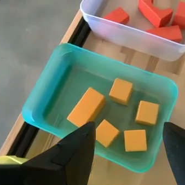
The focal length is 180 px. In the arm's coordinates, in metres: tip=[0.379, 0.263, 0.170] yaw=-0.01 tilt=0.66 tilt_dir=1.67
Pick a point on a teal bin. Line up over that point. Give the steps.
Teal bin: pixel (43, 87)
Where the gripper would land: (132, 145)
Error right in the picture ~ -0.128 m
Error up in the picture ~ 0.082 m
Picture right, in the arm's axes = (cos(yaw), sin(yaw)) = (cos(-0.01), sin(-0.01)) = (1.000, -0.010)
Picture up, in the arm's axes = (-sin(yaw), cos(yaw)) = (0.010, 1.000)
Move = error right * picture right + error up * picture up = -0.128 * (1.000, -0.010) + 0.082 * (0.010, 1.000) = (-0.127, 0.083) m
New position = tip + move = (0.379, 0.263) + (-0.127, 0.083) = (0.252, 0.346) m
Distance to move = sqrt((-0.127)**2 + 0.083**2) = 0.152 m
Already lined up (within 0.02 m)? 0.152 >= 0.02, so no
